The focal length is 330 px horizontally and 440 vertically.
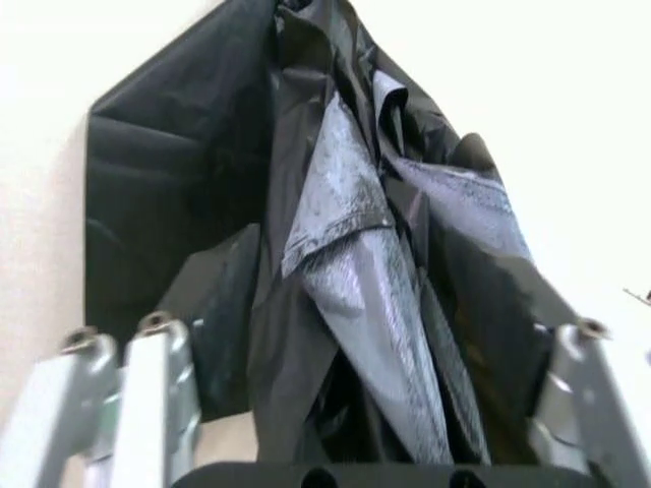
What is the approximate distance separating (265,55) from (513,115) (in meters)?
0.407

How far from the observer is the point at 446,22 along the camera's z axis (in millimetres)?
380

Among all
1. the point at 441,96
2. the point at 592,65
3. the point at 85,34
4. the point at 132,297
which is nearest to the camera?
the point at 85,34

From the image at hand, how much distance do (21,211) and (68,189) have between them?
0.033 meters

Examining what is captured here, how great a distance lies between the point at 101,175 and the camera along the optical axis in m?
0.244

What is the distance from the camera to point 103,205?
0.818 ft

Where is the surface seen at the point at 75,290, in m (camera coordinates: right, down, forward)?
(-0.219, 0.029, 0.285)

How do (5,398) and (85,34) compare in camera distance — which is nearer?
(85,34)

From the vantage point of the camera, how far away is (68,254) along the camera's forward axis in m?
0.273

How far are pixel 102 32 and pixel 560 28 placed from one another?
1.906 feet

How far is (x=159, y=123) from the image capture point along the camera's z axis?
250mm

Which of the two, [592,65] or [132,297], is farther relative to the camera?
[592,65]

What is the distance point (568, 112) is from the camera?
55.6 cm

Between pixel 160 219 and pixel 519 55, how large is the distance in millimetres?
485

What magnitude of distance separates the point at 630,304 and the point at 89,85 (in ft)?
2.359

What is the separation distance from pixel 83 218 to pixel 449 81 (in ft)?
1.335

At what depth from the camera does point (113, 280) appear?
0.268 metres

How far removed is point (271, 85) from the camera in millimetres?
275

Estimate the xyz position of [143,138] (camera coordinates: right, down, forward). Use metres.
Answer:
(-0.139, -0.061, 0.248)

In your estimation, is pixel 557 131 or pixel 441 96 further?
pixel 557 131

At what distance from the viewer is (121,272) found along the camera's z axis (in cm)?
26.9

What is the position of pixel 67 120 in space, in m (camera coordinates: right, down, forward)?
(-0.193, -0.070, 0.242)

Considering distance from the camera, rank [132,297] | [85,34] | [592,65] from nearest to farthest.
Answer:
[85,34]
[132,297]
[592,65]
